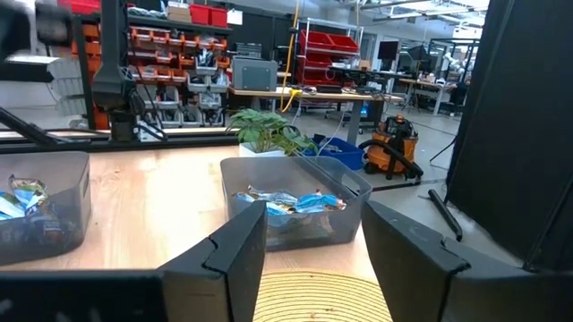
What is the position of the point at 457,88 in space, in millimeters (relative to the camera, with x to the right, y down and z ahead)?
(3147, -1357, 5288)

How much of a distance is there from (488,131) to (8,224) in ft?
8.081

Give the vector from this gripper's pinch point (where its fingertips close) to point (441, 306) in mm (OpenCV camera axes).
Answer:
(22, 12, -49)

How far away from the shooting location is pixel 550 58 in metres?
1.587

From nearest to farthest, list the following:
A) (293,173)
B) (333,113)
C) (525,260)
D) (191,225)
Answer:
(191,225) → (293,173) → (525,260) → (333,113)

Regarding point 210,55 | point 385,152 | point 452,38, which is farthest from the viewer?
point 452,38

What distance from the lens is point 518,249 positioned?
67.76 inches

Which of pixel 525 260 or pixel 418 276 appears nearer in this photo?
pixel 418 276

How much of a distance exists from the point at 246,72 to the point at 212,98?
33.5 cm

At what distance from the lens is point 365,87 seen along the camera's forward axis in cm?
329.7

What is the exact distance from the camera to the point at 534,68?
1.687m

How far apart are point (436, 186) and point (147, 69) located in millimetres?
2673

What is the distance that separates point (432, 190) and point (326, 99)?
1226 mm

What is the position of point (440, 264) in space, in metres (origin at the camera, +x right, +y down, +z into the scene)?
(0.033, 0.022, 0.061)

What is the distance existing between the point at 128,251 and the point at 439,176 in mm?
3142

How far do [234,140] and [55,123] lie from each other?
3014 mm

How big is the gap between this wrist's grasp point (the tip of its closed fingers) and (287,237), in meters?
0.257

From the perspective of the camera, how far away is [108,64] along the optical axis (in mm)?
593

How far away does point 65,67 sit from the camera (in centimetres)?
217.3

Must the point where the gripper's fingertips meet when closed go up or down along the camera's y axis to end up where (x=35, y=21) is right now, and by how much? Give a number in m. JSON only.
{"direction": "up", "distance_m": 0.175}

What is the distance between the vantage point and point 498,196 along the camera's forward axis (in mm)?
1903

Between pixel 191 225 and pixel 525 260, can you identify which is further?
pixel 525 260

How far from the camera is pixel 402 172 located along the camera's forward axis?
9.264 ft

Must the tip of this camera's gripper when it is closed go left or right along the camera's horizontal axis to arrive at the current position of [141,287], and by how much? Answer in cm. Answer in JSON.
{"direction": "left", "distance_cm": 2.8}

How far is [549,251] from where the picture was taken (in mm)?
1531

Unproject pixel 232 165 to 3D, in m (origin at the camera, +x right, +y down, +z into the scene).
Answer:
(-0.082, 0.005, 0.422)

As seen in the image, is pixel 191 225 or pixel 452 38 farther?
pixel 452 38
